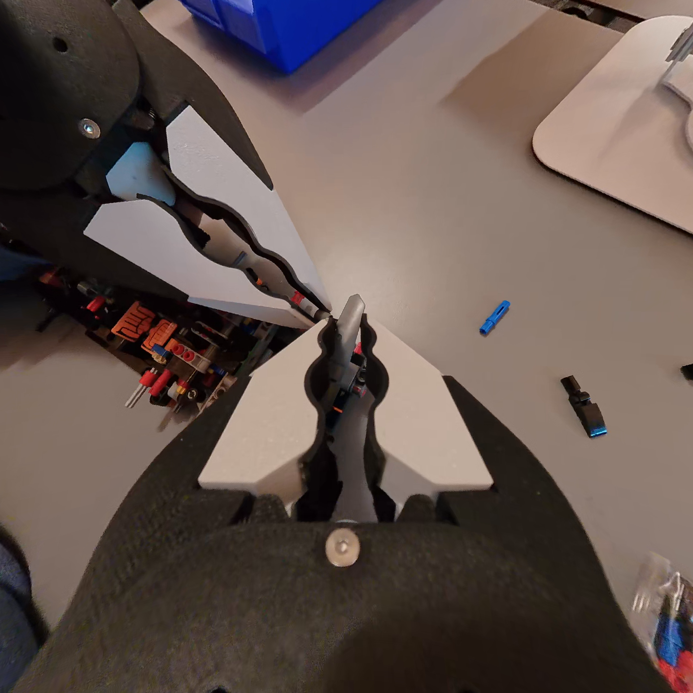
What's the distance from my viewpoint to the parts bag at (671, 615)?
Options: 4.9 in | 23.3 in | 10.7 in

4.9 in

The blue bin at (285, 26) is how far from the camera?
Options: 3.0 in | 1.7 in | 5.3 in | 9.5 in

9.5 in

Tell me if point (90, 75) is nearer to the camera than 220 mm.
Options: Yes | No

Yes

